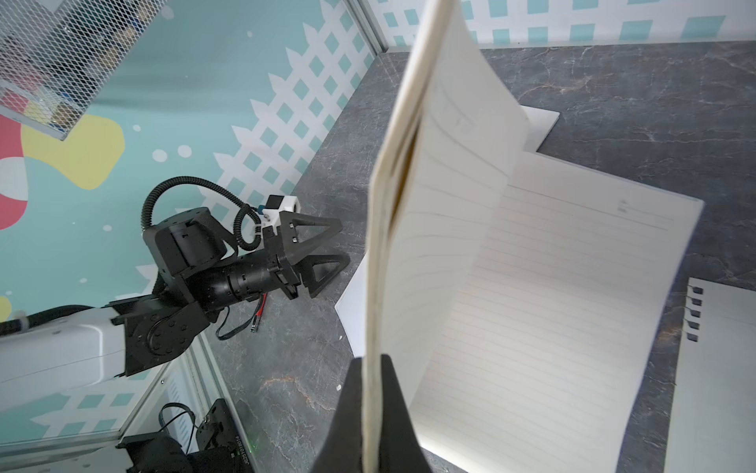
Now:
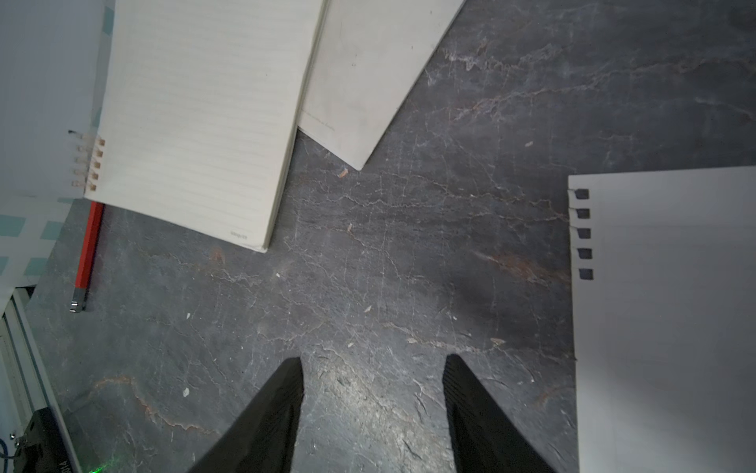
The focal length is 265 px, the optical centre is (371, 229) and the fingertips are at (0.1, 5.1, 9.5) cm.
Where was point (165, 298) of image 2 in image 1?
[323, 325]
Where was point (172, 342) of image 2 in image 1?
[328, 354]
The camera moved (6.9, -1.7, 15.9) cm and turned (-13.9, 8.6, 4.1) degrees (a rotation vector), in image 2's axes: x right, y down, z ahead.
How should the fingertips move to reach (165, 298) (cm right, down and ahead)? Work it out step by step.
In image 1: (323, 325)
Lens distortion: small
Corrected for the turn = (323, 325) rotated by (13.9, -8.6, -4.1) degrees = (289, 263)
Shift in x = 289 − 165 = 124 px
Pixels from centre = 289 − 371 = -82 px
Depth = (focal length × move right − pixels from centre × move ahead) ÷ shift = (265 × 6.9 − (-82) × 15.9) ÷ 124 = (1828.5 − (-1303.8)) ÷ 124 = 3132.3 ÷ 124 = 25.3 cm
Right of the camera ≈ -19.8 cm
Down from the camera ≈ 6.1 cm
From the fingertips = (right, down, depth) − fingertips = (-19.8, 6.1, 25.3) − (0.1, 5.1, 9.5) = (-19.9, 1.0, 15.8) cm
Would closing now pinch that exact spot? no
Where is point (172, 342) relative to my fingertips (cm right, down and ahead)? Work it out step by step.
In image 1: (328, 354)
Lens distortion: small
Corrected for the turn = (328, 354) rotated by (13.9, -8.6, -4.1) degrees = (298, 289)
Shift in x = 298 − 172 = 126 px
Pixels from centre = 298 − 371 = -73 px
Depth = (focal length × move right − pixels from centre × move ahead) ÷ shift = (265 × 6.9 − (-73) × 15.9) ÷ 126 = (1828.5 − (-1160.7)) ÷ 126 = 2989.2 ÷ 126 = 23.7 cm
Right of the camera ≈ -17.9 cm
Down from the camera ≈ 9.5 cm
From the fingertips = (right, down, depth) − fingertips = (-17.9, 9.5, 23.7) − (0.1, 5.1, 9.5) = (-18.0, 4.4, 14.2) cm
Would closing now pinch that exact spot? no
